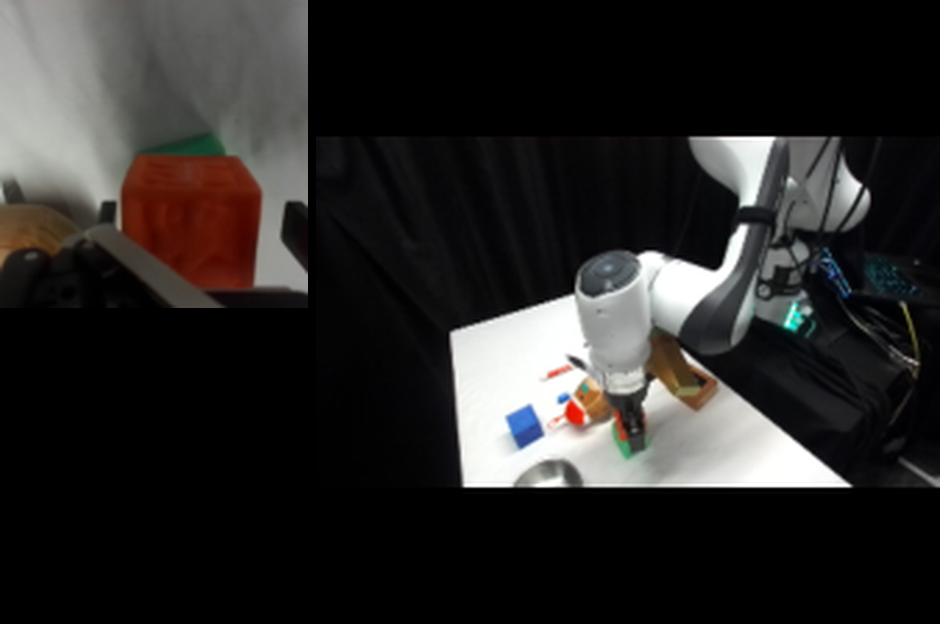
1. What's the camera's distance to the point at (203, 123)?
roughly 21.1 cm
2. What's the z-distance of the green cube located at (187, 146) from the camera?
roughly 20.4 cm
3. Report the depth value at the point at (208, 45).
roughly 20.1 cm
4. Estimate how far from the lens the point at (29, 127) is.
roughly 21.8 cm
